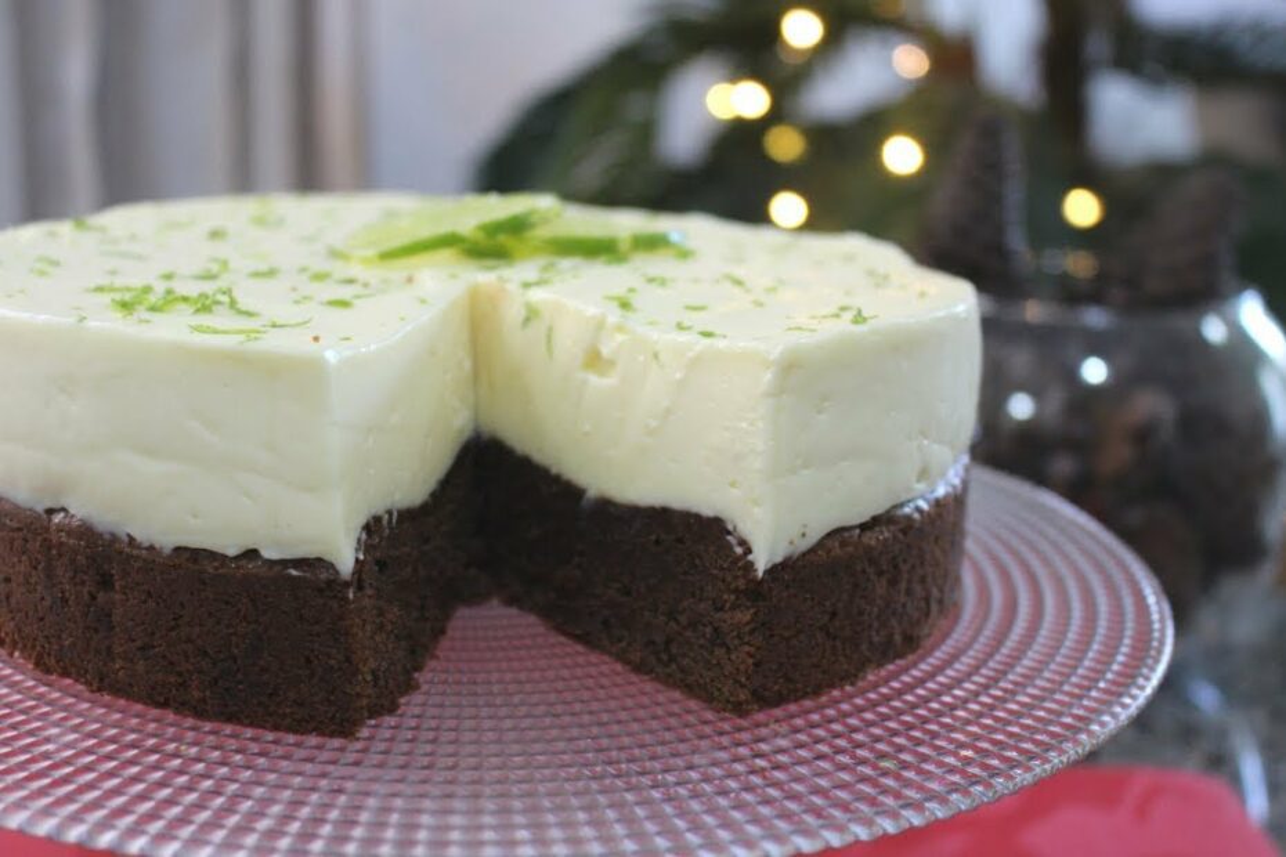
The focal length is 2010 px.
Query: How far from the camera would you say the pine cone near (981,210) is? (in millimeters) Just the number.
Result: 631
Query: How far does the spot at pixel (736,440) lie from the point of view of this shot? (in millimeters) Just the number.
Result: 484
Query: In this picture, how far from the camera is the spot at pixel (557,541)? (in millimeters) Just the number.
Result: 544
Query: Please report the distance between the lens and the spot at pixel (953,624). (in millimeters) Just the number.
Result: 540
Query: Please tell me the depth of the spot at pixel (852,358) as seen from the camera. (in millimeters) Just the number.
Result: 490
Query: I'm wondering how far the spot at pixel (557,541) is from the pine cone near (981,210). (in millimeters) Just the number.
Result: 184
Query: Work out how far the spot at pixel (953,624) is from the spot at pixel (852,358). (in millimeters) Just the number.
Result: 92
